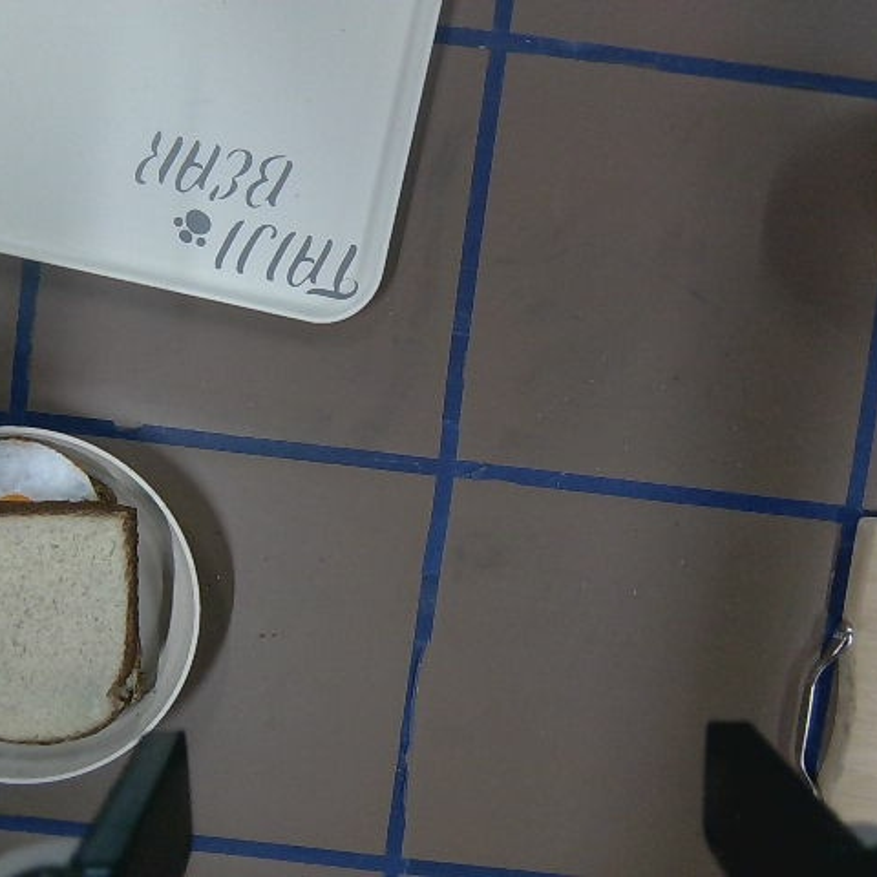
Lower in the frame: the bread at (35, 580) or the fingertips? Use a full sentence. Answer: In the frame, the fingertips appear lower than the bread at (35, 580).
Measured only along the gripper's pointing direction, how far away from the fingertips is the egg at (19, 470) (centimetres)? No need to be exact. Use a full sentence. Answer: Measured along the approach axis, the fingertips are short of the egg at (19, 470) by 31 centimetres.
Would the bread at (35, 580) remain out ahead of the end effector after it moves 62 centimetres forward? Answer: Nope
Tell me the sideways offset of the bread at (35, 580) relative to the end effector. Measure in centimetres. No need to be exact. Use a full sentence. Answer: The lateral move that lines the hand up with the bread at (35, 580) is 20 centimetres to the left.
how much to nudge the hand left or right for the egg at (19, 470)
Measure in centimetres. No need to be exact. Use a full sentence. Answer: Laterally, the egg at (19, 470) lies away from the gripper tips by 21 centimetres to the left.
